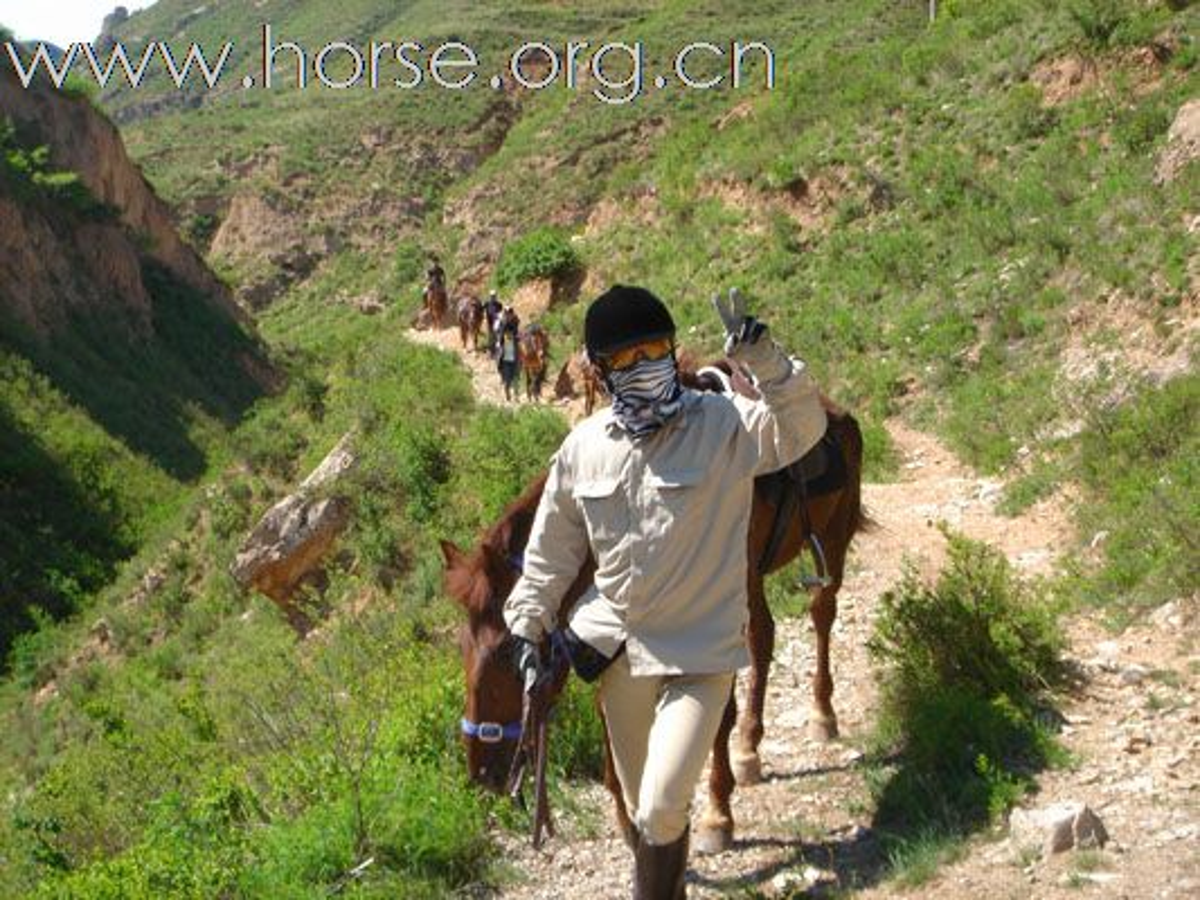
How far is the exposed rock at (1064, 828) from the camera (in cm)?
407.8
